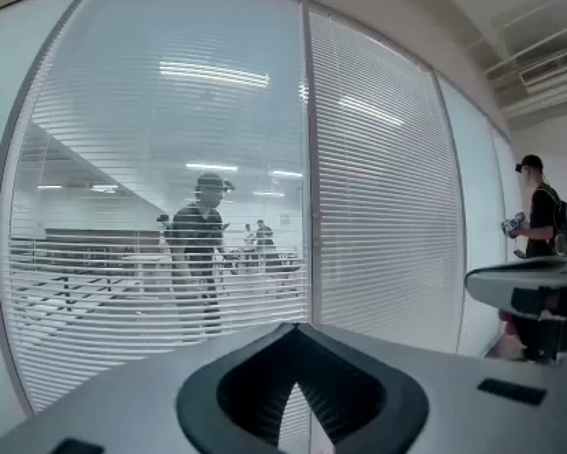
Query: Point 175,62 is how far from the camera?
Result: 53.8 centimeters
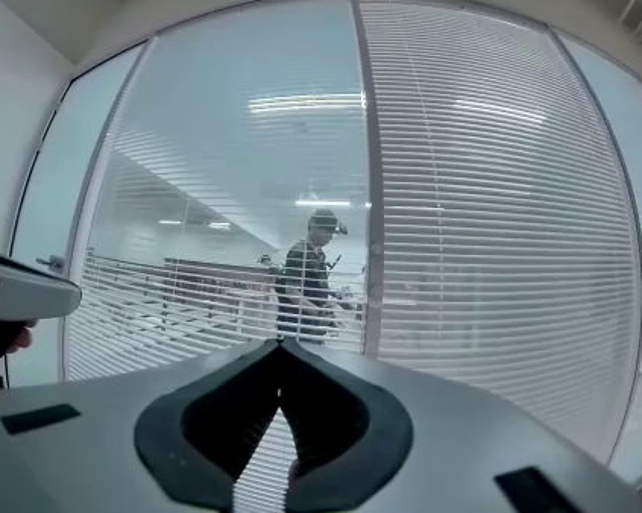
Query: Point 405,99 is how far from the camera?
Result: 56.9 centimeters
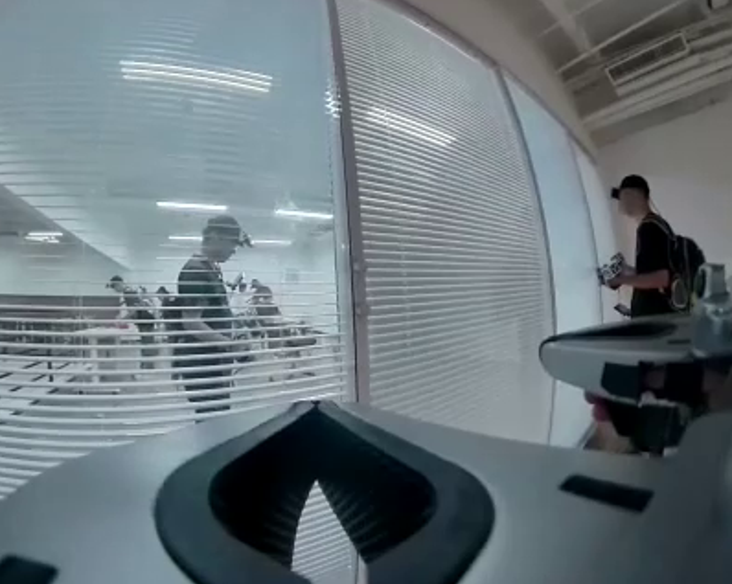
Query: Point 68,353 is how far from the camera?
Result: 28.4 centimeters
